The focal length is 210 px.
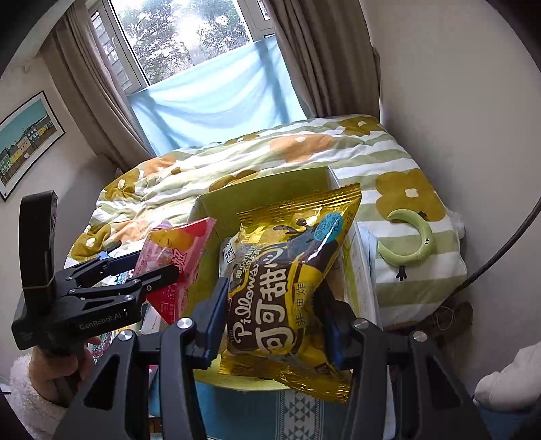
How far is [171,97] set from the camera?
45.42 inches

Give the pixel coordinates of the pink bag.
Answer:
(179, 257)

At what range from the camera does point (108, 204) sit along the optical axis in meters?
1.000

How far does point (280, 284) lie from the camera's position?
0.094m

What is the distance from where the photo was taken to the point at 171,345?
61 mm

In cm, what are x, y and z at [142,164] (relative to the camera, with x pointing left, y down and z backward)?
(87.3, -45.0, -116.9)

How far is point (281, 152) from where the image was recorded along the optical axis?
881mm

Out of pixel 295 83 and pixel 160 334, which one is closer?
pixel 160 334

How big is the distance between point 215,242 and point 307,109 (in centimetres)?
117.7

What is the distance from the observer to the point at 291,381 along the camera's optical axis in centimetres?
9.0

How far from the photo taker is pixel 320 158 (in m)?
0.822

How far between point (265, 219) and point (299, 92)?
124.6cm

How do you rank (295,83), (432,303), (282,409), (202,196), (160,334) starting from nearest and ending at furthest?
(160,334) < (282,409) < (202,196) < (432,303) < (295,83)

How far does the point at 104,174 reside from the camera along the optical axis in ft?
3.939

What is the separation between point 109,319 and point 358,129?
1116 mm

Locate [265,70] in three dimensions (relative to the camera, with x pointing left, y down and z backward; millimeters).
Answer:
(35, -1046, -1061)

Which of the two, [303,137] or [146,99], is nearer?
[303,137]

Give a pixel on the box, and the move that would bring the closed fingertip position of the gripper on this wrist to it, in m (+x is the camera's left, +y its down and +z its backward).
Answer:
(271, 186), offset (0.001, -0.113, -0.225)

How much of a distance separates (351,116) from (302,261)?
1235mm
